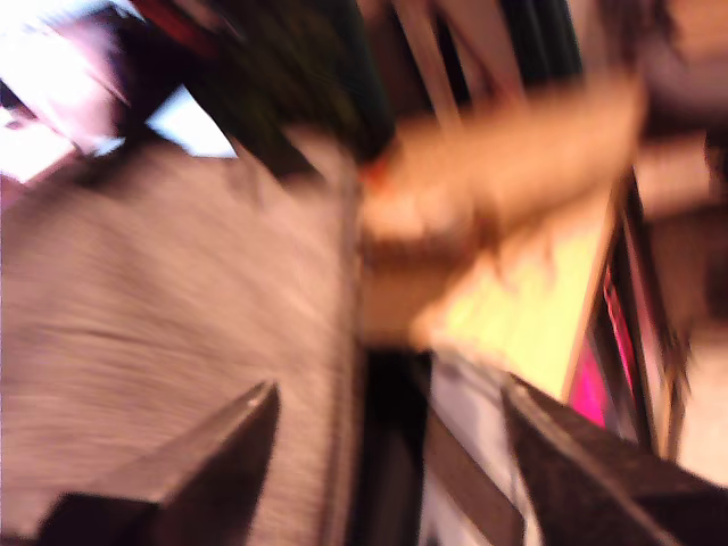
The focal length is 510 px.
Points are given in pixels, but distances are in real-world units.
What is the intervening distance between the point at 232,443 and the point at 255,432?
0.012 metres

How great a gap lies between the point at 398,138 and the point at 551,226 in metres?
0.418

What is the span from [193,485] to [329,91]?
0.784 m

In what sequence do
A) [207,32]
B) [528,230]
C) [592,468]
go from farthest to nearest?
1. [528,230]
2. [207,32]
3. [592,468]

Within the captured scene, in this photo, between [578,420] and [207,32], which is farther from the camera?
[207,32]

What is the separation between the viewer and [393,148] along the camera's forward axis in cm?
86.2

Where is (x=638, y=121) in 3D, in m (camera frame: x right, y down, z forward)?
(0.324, -0.192, 0.629)

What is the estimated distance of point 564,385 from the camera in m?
0.398

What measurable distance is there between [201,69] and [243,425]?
191 millimetres

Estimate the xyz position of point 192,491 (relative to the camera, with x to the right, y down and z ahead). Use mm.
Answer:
(-30, 36, 87)

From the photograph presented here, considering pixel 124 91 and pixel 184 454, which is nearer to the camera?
pixel 184 454

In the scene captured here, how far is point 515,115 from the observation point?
2.536ft

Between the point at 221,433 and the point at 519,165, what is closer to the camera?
the point at 221,433

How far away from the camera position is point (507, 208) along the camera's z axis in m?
0.598

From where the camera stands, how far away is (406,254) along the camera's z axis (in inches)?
24.05

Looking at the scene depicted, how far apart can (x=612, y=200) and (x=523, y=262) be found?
4.73 inches

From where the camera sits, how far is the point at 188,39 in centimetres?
23.0

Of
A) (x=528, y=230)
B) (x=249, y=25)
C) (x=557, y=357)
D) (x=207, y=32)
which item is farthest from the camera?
(x=249, y=25)

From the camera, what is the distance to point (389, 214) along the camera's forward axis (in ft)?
2.298

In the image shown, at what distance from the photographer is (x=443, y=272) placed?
558 mm

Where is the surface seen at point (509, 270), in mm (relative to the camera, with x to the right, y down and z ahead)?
(138, -9, 516)

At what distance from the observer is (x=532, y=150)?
67.4 cm

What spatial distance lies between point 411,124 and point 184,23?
72.3 cm
